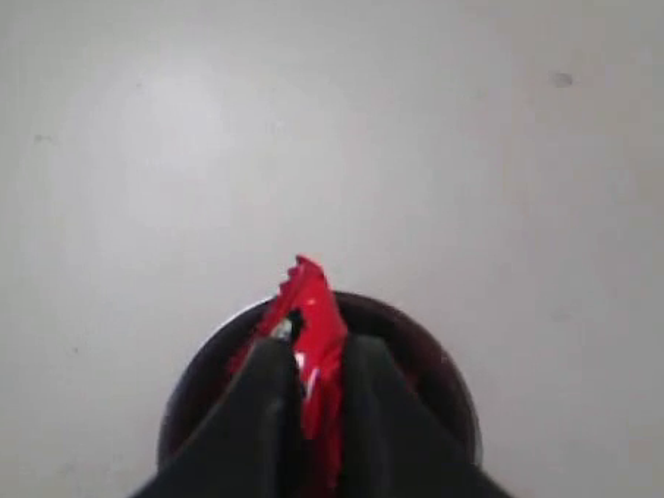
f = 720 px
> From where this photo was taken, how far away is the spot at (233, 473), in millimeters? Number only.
78
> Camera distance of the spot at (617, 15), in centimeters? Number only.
30.9
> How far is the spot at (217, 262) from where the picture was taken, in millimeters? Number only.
254
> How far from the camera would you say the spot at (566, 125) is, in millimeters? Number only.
284
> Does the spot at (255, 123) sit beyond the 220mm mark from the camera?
yes
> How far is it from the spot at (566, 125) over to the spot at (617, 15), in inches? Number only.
2.6
